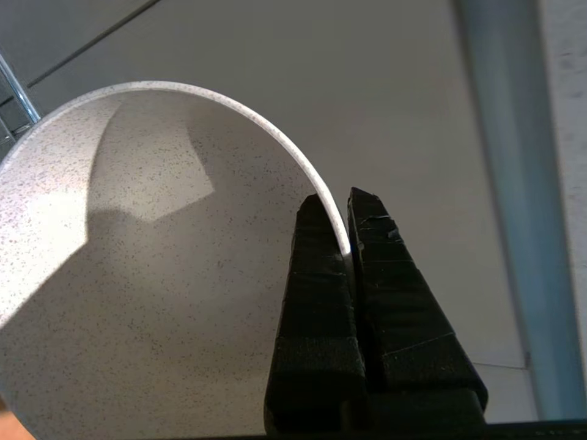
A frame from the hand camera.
the spot at (402, 207) compared to the spot at (180, 338), nearer: spot at (180, 338)
the spot at (468, 253) vs the spot at (52, 279) depth delta (cm): 9.0
the spot at (408, 90) distance from viewpoint (cm): 21.6
straight-line distance the spot at (408, 90) to the spot at (468, 253) (cm): 11.2
